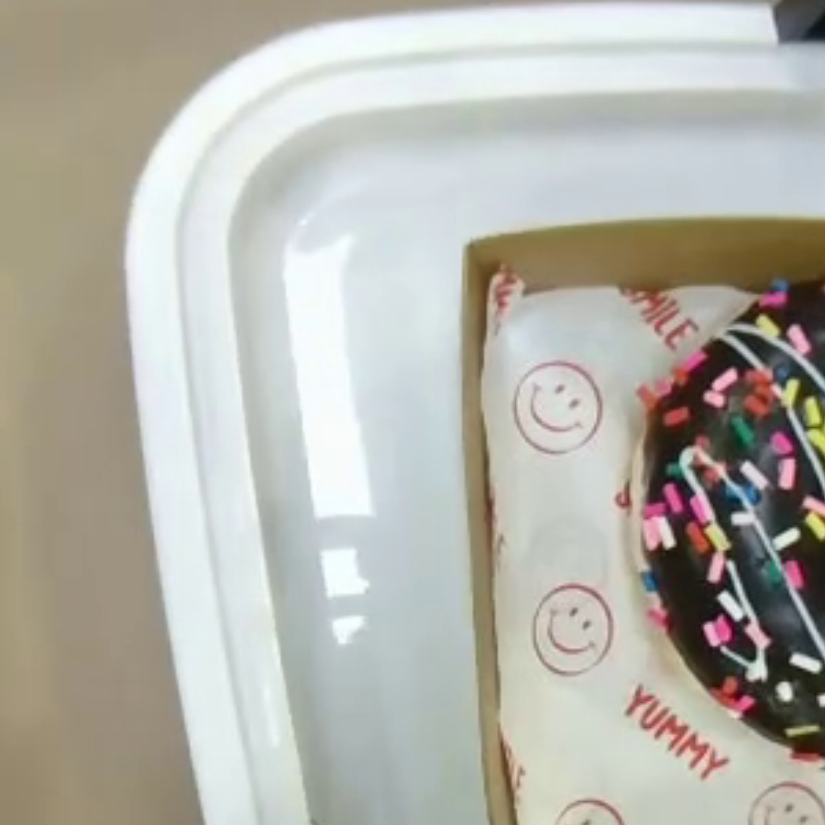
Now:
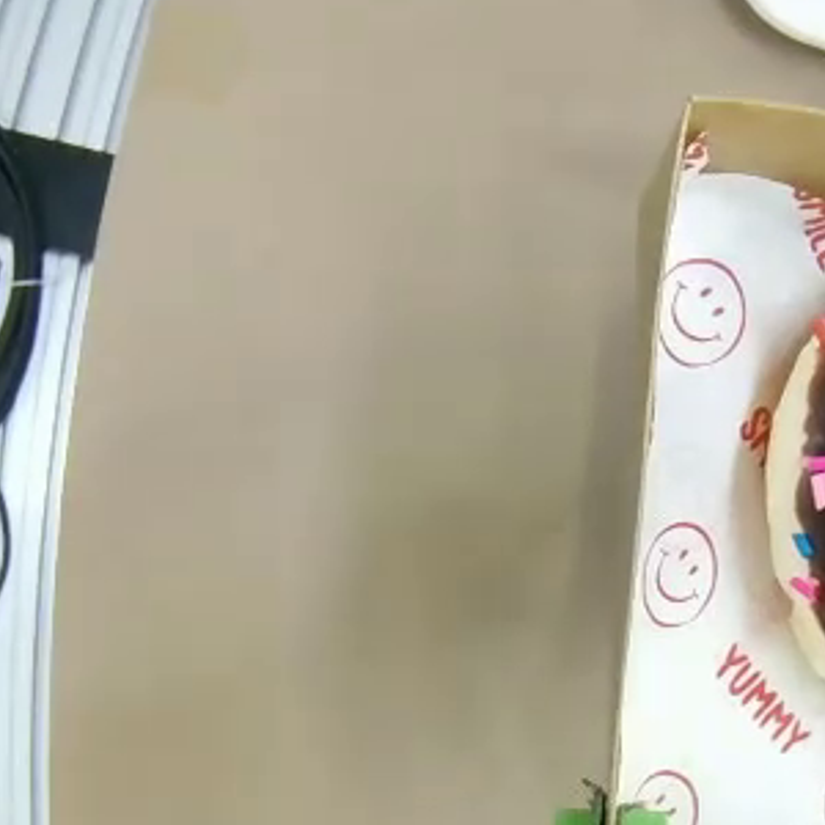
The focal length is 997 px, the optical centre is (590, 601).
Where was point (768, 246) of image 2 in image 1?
moved
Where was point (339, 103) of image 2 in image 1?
out of view
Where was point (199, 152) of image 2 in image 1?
out of view
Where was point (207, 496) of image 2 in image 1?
out of view
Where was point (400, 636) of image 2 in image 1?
out of view
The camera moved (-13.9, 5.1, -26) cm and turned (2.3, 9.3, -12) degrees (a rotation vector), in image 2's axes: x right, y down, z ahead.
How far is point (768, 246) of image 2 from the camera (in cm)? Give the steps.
In image 1: it moved, so can't triangulate
Estimated depth ≈ 18.5 cm
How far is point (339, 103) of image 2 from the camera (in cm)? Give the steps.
In image 1: out of view, so can't triangulate
Estimated depth ≈ 37.6 cm
